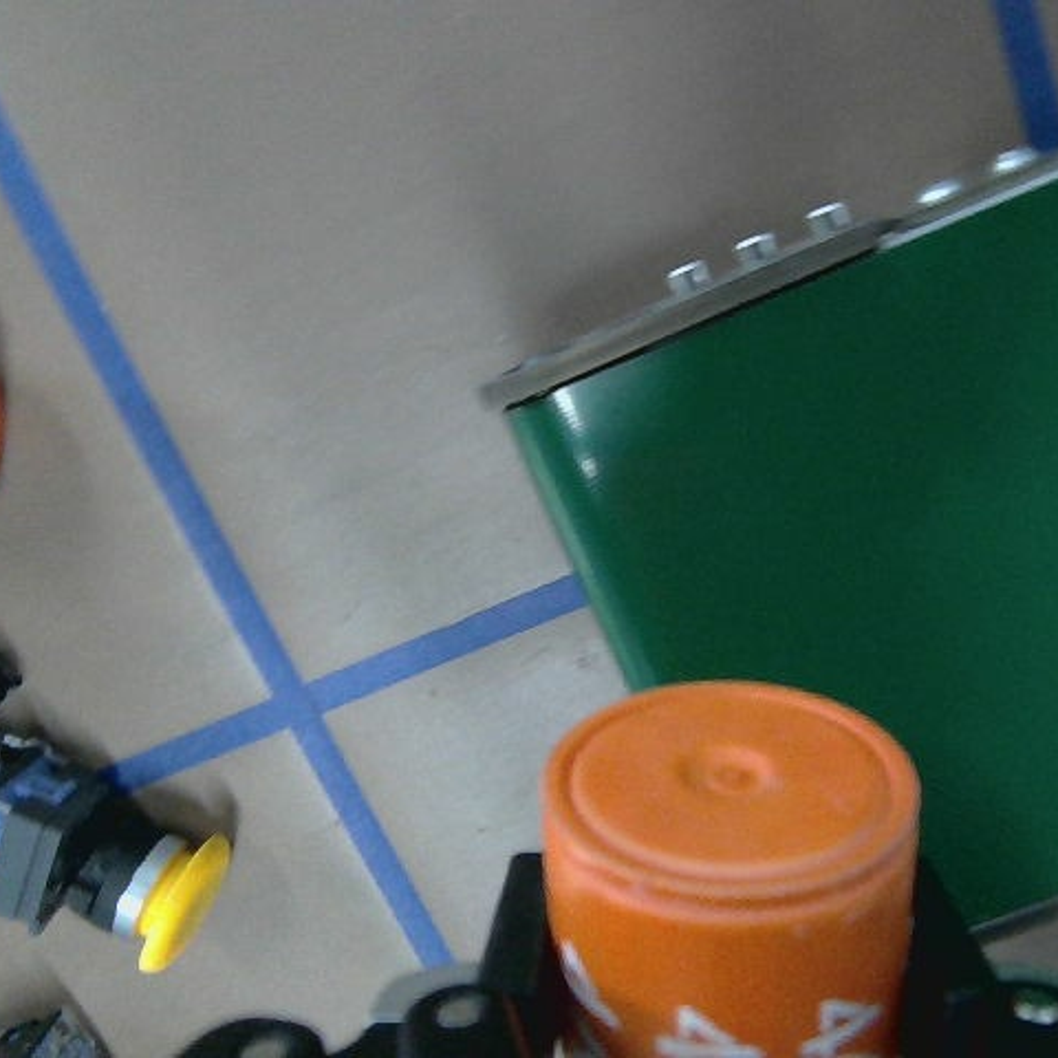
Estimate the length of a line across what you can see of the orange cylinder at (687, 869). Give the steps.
Real size ≈ 4.4 cm
Endpoints: (545, 869), (913, 869)
Size in pixels = 913 − 545 = 368 px
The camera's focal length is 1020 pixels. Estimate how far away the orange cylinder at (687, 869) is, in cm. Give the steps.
Distance = focal length × real size / size in pixels = 1020 × 4.4 / 368 = 12.2 cm
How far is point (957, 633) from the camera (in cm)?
21.3
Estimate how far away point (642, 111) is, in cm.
24.9
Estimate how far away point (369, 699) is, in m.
0.292
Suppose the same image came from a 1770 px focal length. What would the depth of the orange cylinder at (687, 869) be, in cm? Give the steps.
Distance = focal length × real size / size in pixels = 1770 × 4.4 / 368 = 21.2 cm
